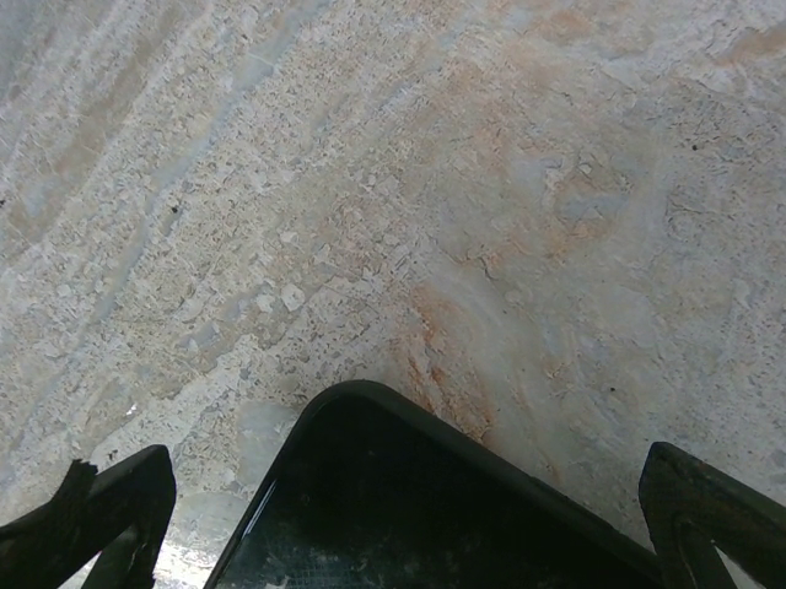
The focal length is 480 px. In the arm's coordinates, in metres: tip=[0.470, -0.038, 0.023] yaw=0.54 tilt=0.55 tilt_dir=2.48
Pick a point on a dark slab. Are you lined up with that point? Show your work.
Dark slab: at (405, 515)
Spot straight below the gripper: (411, 465)
Gap right in the picture: about -0.001 m
Gap up in the picture: about -0.010 m
Picture right, in the arm's axes = (cos(yaw), sin(yaw)) = (cos(0.54), sin(0.54)) = (0.858, 0.514)
Picture up, in the arm's axes = (-sin(yaw), cos(yaw)) = (-0.514, 0.858)
Move = gap right * picture right + gap up * picture up = -0.001 * (0.858, 0.514) + (-0.010) * (-0.514, 0.858) = (0.004, -0.009) m
Goal = tip + move = (0.470, -0.038) + (0.004, -0.009) = (0.474, -0.047) m
Length of the move = sqrt(0.004^2 + (-0.009)^2) = 0.010 m
Lined up (within 0.02 m)? 0.010 < 0.02, so yes
